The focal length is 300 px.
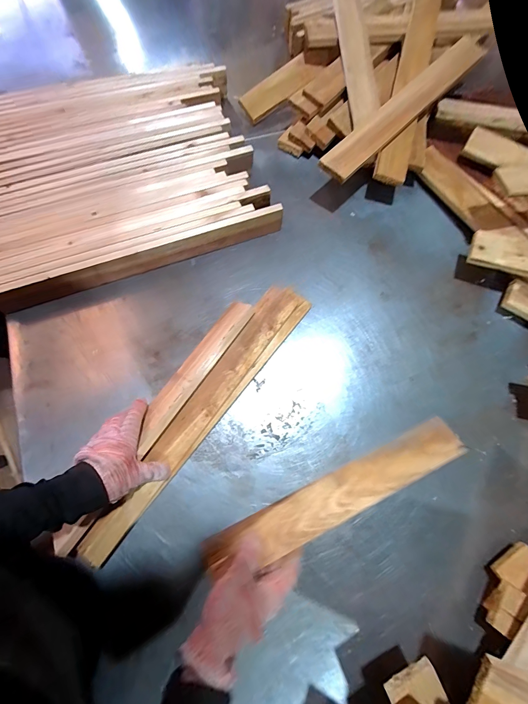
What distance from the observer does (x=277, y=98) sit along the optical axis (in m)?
0.73

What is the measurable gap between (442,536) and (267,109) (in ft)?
3.06

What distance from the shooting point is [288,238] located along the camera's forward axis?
0.62 m

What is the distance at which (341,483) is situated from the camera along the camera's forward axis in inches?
16.28

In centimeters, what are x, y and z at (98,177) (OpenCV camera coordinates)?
(-31.2, -33.0, 57.4)

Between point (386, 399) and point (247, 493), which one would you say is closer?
point (247, 493)

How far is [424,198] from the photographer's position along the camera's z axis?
642 mm

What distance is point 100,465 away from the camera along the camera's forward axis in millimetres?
381

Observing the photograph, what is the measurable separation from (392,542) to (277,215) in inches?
23.01

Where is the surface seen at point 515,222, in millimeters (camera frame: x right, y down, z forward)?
(498, -257, 603)

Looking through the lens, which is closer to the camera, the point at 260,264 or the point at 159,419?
the point at 159,419

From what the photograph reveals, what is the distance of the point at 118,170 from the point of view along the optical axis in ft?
1.90

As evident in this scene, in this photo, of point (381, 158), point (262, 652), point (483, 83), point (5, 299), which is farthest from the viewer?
point (483, 83)

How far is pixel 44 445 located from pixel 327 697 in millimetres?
531

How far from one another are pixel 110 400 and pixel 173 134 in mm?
535

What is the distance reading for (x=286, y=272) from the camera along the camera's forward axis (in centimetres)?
59.5

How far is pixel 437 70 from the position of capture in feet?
2.08

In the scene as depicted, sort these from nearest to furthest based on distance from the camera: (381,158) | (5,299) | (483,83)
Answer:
(5,299) → (381,158) → (483,83)

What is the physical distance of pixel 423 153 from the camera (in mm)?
623

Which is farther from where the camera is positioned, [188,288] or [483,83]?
[483,83]

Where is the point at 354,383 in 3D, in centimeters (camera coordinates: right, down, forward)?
(15.8, 5.5, 53.4)

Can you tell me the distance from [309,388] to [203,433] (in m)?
0.19

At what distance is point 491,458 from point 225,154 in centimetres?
72.8
